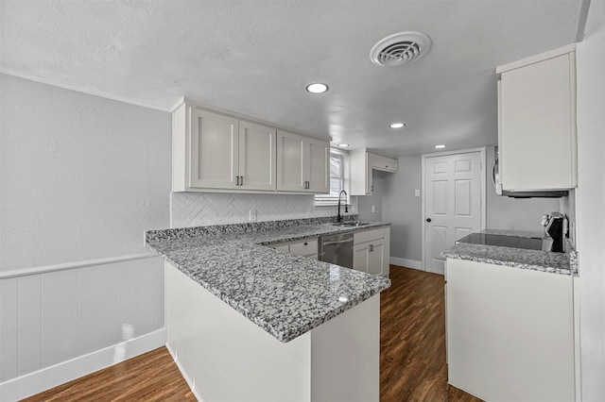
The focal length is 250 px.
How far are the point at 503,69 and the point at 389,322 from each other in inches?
91.5

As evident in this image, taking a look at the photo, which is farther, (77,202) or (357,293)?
(77,202)

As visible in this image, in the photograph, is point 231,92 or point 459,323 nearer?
point 459,323

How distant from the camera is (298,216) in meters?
3.41

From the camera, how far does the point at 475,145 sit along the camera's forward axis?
3799 mm

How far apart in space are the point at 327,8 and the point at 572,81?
132 cm

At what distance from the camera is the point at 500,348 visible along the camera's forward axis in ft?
4.83

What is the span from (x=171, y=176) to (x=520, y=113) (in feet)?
8.57

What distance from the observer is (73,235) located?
1832 mm

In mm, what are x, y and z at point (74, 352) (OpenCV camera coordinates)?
(-1659, 1103, 1820)

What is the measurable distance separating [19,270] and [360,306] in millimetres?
2193

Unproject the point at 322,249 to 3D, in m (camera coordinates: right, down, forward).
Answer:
(0.22, 0.53, 2.74)

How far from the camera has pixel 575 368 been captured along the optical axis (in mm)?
1256

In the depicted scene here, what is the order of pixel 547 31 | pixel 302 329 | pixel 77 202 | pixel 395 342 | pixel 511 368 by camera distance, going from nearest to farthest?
pixel 302 329, pixel 547 31, pixel 511 368, pixel 77 202, pixel 395 342

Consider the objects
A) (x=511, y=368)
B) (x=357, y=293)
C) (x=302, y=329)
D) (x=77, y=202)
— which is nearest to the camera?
(x=302, y=329)

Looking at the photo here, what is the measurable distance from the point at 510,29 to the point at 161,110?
250cm

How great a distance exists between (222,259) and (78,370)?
5.04ft

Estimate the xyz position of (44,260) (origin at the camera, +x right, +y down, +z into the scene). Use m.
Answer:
(-1.78, 0.41, 1.73)

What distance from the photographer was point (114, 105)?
6.60ft

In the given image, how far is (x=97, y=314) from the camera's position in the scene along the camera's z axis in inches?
75.7

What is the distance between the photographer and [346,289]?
2.93ft

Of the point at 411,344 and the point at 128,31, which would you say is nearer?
the point at 128,31

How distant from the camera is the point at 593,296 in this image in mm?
827
